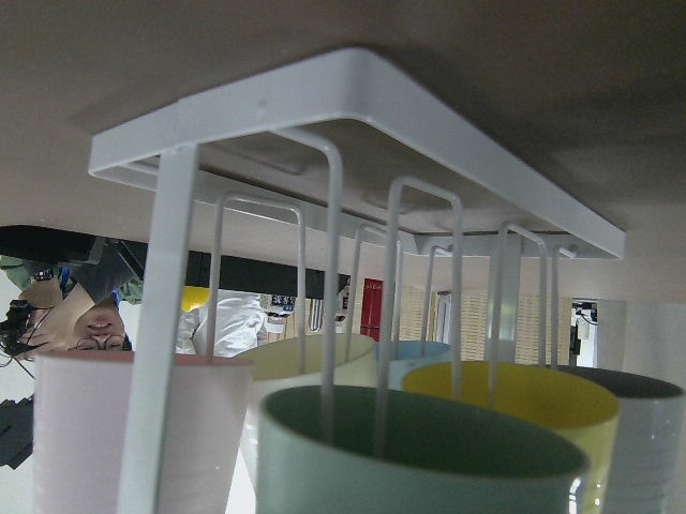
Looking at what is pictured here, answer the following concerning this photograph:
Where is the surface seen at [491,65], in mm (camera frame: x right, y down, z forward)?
(32, -41, 106)

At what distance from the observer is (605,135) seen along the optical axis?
13.8 centimetres

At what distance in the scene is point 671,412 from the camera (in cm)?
20.3

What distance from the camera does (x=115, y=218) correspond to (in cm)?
40.8

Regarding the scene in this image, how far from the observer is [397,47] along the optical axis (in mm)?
102

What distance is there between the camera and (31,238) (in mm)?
559

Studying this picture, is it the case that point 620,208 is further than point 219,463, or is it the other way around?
point 620,208

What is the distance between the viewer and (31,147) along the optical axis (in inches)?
8.21

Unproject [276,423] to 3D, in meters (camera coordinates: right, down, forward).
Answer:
(-0.014, 0.035, 0.107)

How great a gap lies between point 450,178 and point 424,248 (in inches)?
6.11

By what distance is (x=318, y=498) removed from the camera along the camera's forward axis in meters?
0.09

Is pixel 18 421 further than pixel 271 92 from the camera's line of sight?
Yes

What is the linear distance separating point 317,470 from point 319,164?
126 millimetres

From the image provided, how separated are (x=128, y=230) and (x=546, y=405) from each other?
41.2cm

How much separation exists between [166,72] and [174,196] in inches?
1.29

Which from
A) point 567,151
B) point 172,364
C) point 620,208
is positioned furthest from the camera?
point 620,208

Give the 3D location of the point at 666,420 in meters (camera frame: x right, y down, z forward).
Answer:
(0.132, 0.066, 0.202)

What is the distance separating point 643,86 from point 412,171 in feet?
0.30

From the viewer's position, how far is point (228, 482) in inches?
7.15

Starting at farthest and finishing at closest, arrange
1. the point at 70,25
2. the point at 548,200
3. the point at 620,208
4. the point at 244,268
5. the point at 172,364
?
the point at 244,268, the point at 620,208, the point at 548,200, the point at 172,364, the point at 70,25

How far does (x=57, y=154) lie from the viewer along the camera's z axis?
21.7cm

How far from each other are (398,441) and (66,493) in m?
0.10
